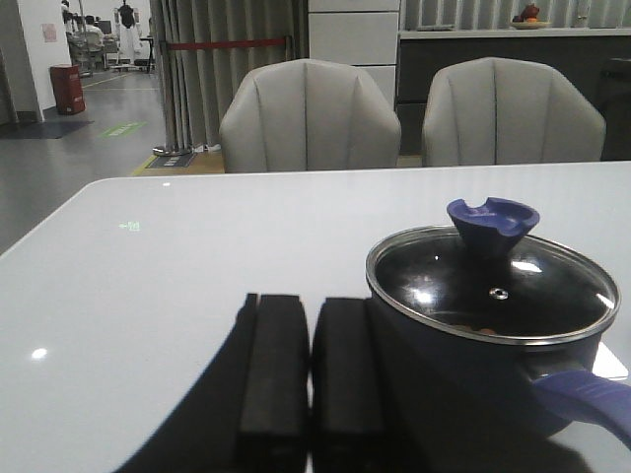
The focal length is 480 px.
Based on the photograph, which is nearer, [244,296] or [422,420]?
[422,420]

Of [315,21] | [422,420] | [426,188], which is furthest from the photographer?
[315,21]

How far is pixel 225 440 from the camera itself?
65 mm

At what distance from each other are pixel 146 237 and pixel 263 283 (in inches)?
8.16

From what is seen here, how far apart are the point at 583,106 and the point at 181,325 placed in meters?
1.166

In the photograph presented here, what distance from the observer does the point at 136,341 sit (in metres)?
0.431

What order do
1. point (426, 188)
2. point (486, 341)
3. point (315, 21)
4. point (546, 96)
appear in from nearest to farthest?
1. point (486, 341)
2. point (426, 188)
3. point (546, 96)
4. point (315, 21)

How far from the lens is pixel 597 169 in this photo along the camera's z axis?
0.883m

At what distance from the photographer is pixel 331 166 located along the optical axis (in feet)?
4.325

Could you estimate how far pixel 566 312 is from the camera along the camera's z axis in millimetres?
317

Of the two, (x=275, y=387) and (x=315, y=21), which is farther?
(x=315, y=21)

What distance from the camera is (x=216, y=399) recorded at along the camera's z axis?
0.074 metres

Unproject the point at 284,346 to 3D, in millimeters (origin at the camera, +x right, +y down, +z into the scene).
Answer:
(-6, 25, 90)

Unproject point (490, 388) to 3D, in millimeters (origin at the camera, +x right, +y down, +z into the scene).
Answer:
(108, 108, 303)

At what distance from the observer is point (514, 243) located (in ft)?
1.081

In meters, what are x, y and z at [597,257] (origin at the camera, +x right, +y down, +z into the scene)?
(0.327, 0.050, 0.567)

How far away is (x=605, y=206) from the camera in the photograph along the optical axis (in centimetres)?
71.8

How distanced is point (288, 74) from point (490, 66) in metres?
0.549

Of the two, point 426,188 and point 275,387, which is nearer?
point 275,387

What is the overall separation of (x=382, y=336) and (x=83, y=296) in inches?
19.13

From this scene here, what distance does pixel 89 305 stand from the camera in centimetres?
48.5

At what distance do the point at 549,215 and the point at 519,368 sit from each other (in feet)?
1.523
